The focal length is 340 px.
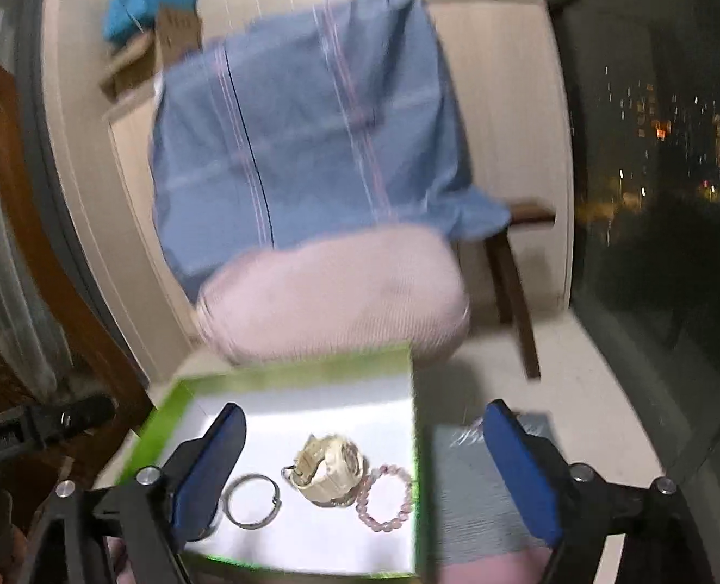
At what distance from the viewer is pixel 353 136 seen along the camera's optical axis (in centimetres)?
86.4

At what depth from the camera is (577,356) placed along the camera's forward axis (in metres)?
0.860

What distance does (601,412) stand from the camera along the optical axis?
2.148ft

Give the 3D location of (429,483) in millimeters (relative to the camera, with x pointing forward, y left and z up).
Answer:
(230, -55, -151)

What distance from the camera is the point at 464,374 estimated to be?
0.932m

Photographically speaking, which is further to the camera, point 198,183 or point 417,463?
point 198,183

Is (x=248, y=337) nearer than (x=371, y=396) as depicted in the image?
No

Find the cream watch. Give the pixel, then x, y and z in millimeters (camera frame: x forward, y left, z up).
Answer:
(325, 471), at (237, 28, -142)

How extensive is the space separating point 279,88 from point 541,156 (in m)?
0.786

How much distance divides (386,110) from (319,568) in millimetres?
959

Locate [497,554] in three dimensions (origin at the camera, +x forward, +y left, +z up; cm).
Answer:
(16.1, -9.4, -17.7)

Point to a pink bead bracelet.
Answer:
(385, 498)

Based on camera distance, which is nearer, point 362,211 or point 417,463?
point 417,463

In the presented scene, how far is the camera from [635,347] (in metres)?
0.647

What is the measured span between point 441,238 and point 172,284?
1150mm

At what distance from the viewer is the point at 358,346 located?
32.8cm

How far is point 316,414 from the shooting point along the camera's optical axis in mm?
340

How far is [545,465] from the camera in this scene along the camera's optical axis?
0.231 feet

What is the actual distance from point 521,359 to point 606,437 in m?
0.376
